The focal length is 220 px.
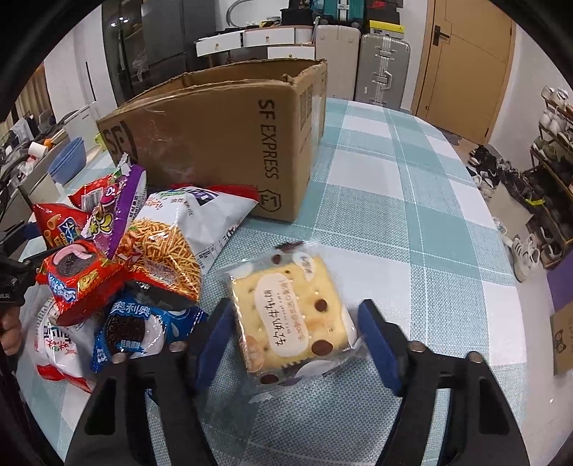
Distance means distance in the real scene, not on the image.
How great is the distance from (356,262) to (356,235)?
27mm

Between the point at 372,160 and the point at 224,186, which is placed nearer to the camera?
the point at 224,186

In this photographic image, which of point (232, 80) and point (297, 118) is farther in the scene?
point (232, 80)

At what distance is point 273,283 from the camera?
4.60 inches

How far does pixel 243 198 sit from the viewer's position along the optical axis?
0.154m

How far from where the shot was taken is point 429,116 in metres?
1.761

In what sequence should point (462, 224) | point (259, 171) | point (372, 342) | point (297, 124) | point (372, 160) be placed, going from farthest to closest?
point (372, 160) → point (462, 224) → point (259, 171) → point (297, 124) → point (372, 342)

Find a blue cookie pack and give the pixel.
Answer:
(140, 323)

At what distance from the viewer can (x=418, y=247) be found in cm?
16.6

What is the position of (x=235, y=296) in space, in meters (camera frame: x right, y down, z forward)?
(-0.033, 0.026, 0.113)

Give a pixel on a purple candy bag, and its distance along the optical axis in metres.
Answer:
[115,212], 0.122 metres

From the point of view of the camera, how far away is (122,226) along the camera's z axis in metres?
0.123

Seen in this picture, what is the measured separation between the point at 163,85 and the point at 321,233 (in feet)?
0.944

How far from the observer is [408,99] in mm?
1717

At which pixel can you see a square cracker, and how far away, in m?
(290, 312), 0.108 m

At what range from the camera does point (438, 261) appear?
158 mm

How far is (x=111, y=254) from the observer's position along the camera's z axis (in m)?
0.118

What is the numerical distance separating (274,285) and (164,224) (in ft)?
0.243

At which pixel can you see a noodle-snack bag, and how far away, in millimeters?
(172, 244), 107 millimeters

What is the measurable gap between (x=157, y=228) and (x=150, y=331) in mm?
59

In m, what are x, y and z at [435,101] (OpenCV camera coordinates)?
(1.478, -1.568, 1.601)

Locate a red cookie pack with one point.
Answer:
(79,276)
